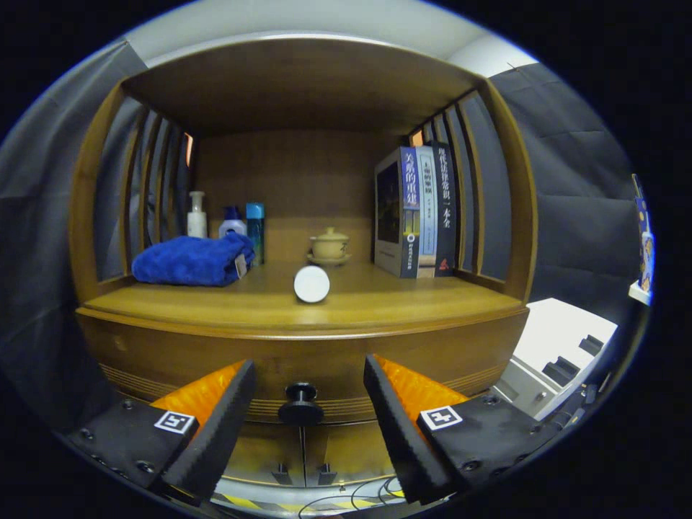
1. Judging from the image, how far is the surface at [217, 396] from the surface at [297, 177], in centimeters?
62.9cm.
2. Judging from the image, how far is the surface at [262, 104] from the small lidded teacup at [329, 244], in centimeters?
42.7cm.
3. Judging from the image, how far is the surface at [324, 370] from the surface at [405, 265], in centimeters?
31.5cm.
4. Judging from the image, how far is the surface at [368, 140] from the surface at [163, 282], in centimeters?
65.8cm.
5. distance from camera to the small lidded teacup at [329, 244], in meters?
0.551m.
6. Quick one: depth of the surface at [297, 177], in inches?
24.0in.
